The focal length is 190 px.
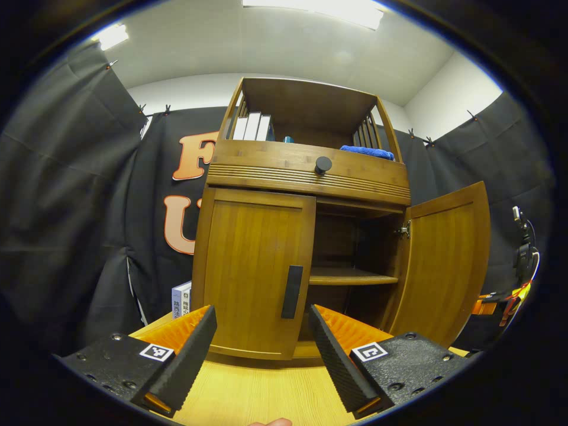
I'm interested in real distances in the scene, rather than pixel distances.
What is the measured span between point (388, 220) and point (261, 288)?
452mm

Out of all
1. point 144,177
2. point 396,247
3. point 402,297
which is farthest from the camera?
point 144,177

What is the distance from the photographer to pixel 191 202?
85.2cm

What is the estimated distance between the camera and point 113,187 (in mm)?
680

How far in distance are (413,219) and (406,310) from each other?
0.27 meters

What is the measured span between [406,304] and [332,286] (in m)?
0.45

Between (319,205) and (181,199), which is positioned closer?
(319,205)

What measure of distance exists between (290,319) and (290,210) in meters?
0.31

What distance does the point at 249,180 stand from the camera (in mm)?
448

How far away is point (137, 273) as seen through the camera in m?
0.77

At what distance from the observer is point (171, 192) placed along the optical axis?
0.86 meters

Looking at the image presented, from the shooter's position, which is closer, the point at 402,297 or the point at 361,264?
the point at 402,297

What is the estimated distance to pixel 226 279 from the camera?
1.346 ft

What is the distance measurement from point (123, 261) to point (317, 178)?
3.386 ft

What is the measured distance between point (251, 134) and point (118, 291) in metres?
1.07

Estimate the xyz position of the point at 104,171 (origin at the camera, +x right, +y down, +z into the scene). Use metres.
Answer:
(-0.873, -0.243, 0.596)

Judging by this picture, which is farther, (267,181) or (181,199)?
(181,199)

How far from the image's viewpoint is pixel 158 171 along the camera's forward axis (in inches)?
34.53

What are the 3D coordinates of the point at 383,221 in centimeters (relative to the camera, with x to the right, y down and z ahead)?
(34.2, 3.2, 59.0)

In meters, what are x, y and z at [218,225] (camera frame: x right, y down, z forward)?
(-0.155, 0.034, 0.429)

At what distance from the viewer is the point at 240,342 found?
0.39m

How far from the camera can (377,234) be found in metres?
0.62

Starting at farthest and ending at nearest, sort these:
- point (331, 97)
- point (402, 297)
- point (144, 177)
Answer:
point (144, 177)
point (331, 97)
point (402, 297)
